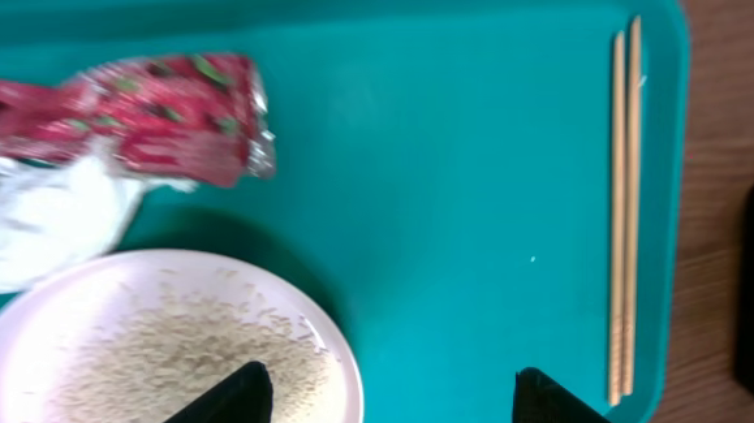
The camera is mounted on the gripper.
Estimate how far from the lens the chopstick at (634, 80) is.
Approx. 23.7 cm.
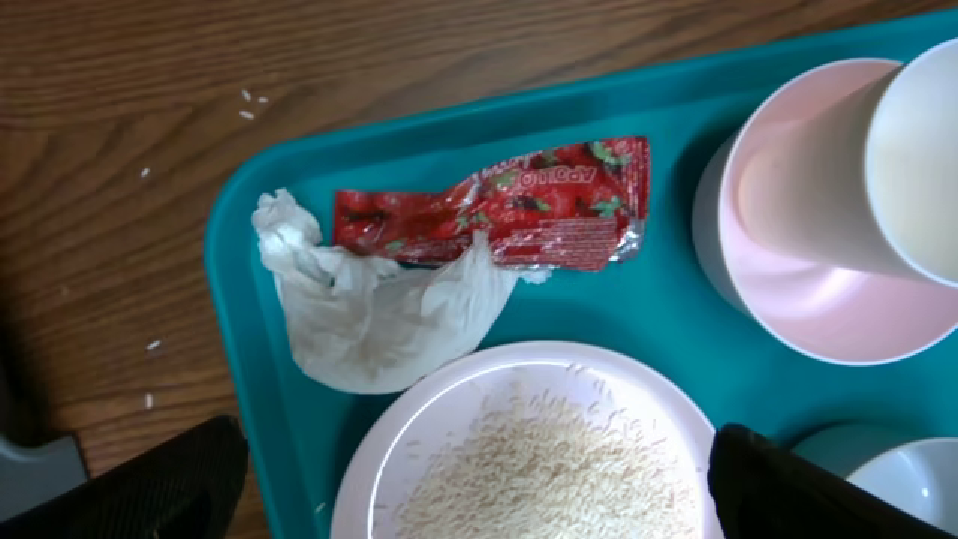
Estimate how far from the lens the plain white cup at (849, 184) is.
Approx. 14.9 cm.
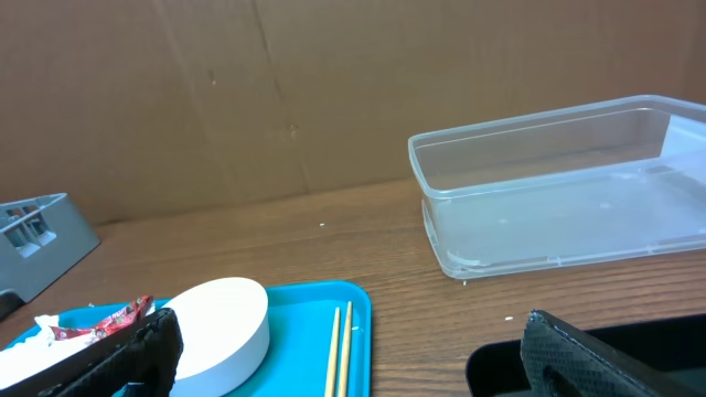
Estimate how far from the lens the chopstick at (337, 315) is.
Approx. 35.5 cm.
